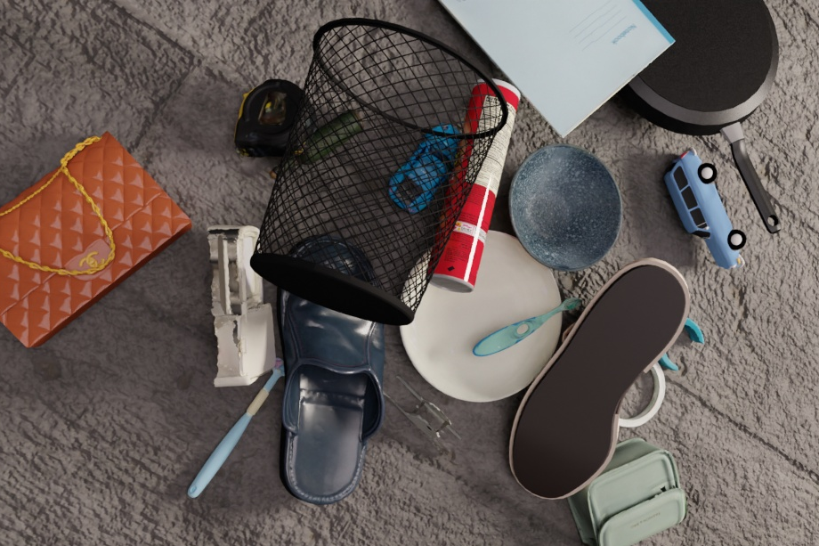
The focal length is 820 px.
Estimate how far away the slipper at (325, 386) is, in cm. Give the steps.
Edge pixels: (330, 235), (335, 502)
Real size parallel to the image plane ~ 25.7 cm
Size in the image = sqrt((335 - 330)**2 + (502 - 235)**2) = 267 px
Depth = focal length * real size / size in the image = 820 * 25.7 / 267 = 78.9 cm
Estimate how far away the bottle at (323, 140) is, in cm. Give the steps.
Edge pixels: (294, 159), (358, 111)
Real size parallel to the image plane ~ 7.9 cm
Size in the image = sqrt((358 - 294)**2 + (159 - 111)**2) = 80 px
Depth = focal length * real size / size in the image = 820 * 7.9 / 80 = 81.0 cm
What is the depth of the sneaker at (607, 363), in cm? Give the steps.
Edge pixels: (662, 260), (531, 493)
Real size parallel to the image plane ~ 29.6 cm
Size in the image = sqrt((662 - 531)**2 + (493 - 260)**2) = 267 px
Depth = focal length * real size / size in the image = 820 * 29.6 / 267 = 90.9 cm
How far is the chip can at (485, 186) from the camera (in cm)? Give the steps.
Edge pixels: (514, 86), (449, 290)
Real size parallel to the image plane ~ 21.8 cm
Size in the image = sqrt((514 - 449)**2 + (290 - 86)**2) = 214 px
Depth = focal length * real size / size in the image = 820 * 21.8 / 214 = 83.5 cm
